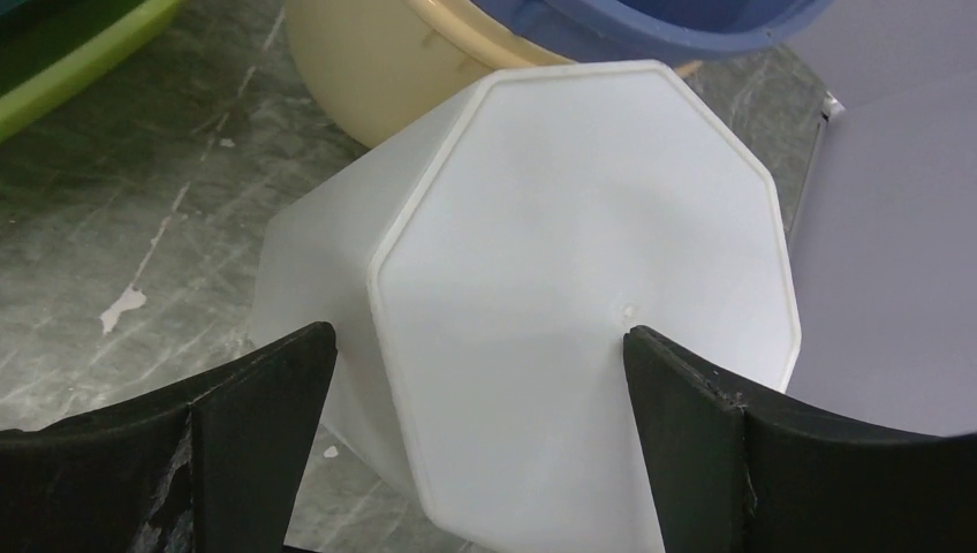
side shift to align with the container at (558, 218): 2.3 centimetres right.
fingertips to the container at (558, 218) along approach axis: 2.1 centimetres.
